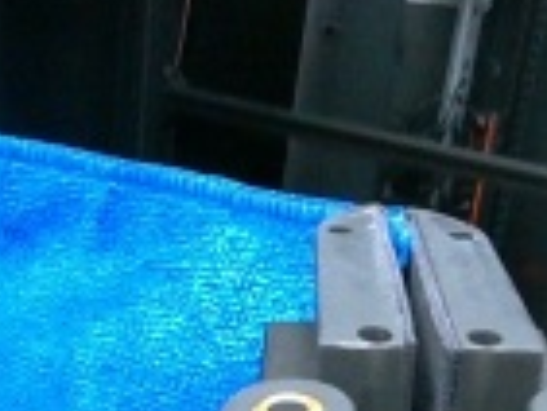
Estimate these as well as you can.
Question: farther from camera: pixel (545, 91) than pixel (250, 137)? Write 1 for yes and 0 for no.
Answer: 1

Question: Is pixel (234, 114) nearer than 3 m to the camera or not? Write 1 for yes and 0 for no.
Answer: 1

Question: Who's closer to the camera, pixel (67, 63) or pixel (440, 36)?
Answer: pixel (67, 63)

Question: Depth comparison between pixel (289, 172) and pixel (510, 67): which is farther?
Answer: pixel (510, 67)

